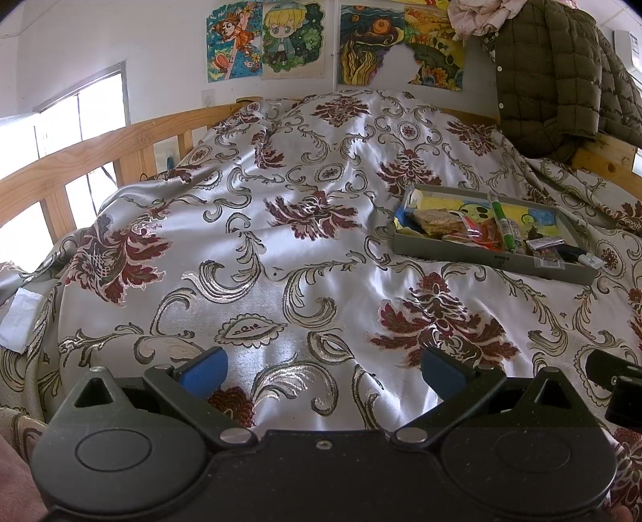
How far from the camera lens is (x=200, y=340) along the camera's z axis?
23.4 centimetres

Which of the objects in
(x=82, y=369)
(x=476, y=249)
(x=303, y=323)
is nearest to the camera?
(x=82, y=369)

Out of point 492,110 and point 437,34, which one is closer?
point 437,34

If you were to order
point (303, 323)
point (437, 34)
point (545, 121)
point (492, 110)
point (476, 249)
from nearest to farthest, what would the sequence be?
point (303, 323), point (476, 249), point (545, 121), point (437, 34), point (492, 110)

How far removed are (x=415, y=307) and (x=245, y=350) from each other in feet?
0.635

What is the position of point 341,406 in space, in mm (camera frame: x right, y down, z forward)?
(12, 95, 207)

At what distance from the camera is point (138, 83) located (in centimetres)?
102.2

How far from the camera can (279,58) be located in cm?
98.4

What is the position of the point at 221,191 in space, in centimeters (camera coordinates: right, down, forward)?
(-16.0, -13.2, 43.2)

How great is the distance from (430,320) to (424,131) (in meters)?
0.619

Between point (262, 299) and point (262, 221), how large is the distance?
162 millimetres

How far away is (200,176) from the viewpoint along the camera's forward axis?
468 mm

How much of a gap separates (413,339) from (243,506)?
10.54 inches

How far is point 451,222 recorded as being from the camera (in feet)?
1.477

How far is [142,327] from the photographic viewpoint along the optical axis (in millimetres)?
233

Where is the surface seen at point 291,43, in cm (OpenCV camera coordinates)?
(-13.5, -94.7, 94.5)

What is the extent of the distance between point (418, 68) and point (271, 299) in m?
1.179

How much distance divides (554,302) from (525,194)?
456 mm

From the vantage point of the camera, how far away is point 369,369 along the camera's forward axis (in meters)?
0.250

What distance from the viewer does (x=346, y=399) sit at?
21.0 cm

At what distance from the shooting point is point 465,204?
583 mm

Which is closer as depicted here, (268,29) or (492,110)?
(268,29)

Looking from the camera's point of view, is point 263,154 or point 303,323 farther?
point 263,154
